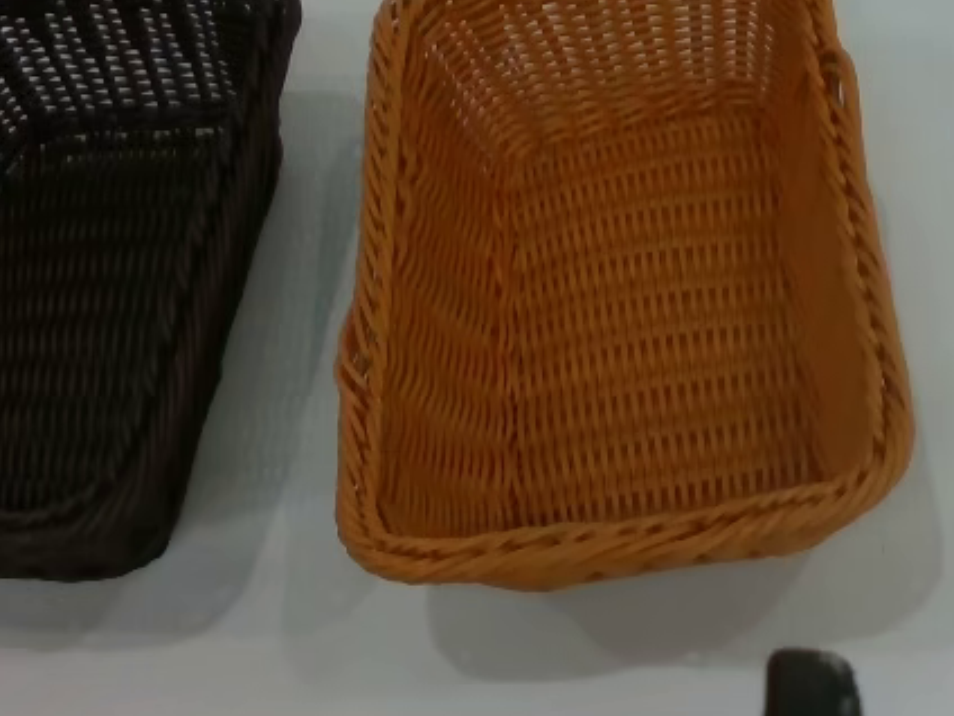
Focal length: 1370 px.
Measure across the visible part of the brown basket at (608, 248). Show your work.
Physical size: about 19.9 cm
Edge pixels: (358, 247), (883, 247)
Size in pixels = 883 - 358 = 525 px
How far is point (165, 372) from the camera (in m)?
0.54
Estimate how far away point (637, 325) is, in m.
0.58
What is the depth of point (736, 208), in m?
0.61
